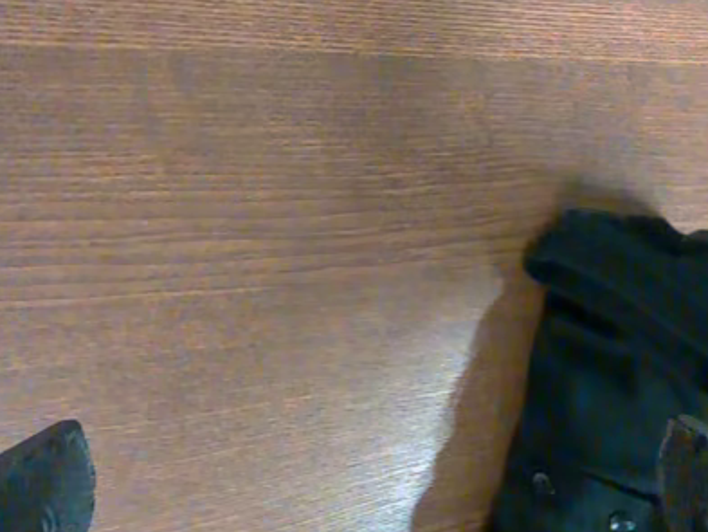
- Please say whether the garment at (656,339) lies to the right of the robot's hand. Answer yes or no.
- Yes.
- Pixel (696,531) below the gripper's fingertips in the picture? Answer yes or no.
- Yes.
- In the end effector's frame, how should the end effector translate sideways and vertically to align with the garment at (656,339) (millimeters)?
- Right 128 mm / down 86 mm.
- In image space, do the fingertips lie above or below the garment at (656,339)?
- Below.
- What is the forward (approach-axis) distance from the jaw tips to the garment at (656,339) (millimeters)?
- 151 mm.
